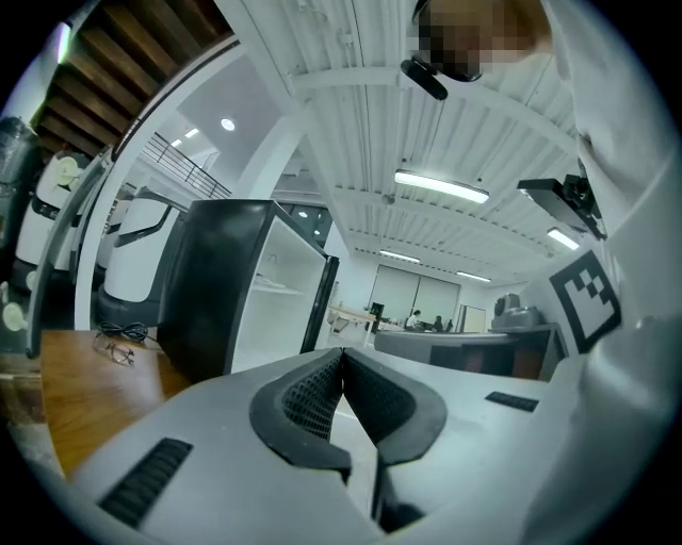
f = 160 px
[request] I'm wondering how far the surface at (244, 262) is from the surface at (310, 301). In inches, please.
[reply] 17.5 inches.
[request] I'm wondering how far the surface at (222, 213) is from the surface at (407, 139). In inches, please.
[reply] 93.5 inches.
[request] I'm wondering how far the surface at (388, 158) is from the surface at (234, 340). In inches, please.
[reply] 109.5 inches.
